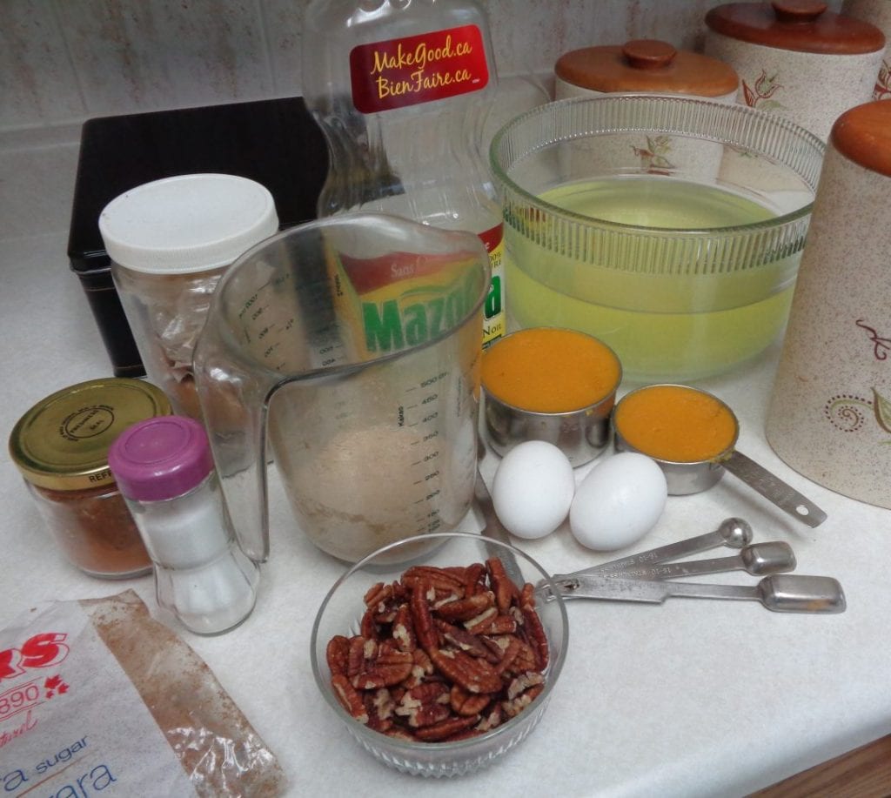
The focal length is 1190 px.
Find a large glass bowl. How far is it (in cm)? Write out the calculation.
Pixel: (656, 225)
Edge pixels: (501, 198), (800, 252)
Size in the image = sqrt((800 - 501)**2 + (252 - 198)**2) = 304 px
Physical size ~ 18.8 cm
Distance from the camera = focal length * physical size / size in the image = 1190 * 18.8 / 304 = 73.6 cm
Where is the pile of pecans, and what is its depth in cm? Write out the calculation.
Pixel: (442, 653)
Edge pixels: (333, 687), (540, 623)
Size in the image = sqrt((540 - 333)**2 + (687 - 623)**2) = 217 px
Physical size ~ 10.2 cm
Distance from the camera = focal length * physical size / size in the image = 1190 * 10.2 / 217 = 55.9 cm
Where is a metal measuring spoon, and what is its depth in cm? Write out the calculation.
Pixel: (763, 593)
Edge pixels: (559, 586), (843, 595)
Size in the image = sqrt((843 - 559)**2 + (595 - 586)**2) = 284 px
Physical size ~ 14.5 cm
Distance from the camera = focal length * physical size / size in the image = 1190 * 14.5 / 284 = 60.8 cm
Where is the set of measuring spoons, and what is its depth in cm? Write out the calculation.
Pixel: (661, 569)
Edge pixels: (482, 534), (843, 591)
Size in the image = sqrt((843 - 482)**2 + (591 - 534)**2) = 365 px
Physical size ~ 18.9 cm
Distance from the camera = focal length * physical size / size in the image = 1190 * 18.9 / 365 = 61.6 cm
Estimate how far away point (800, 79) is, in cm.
81.6
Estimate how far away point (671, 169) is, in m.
0.812
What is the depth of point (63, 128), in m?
0.846
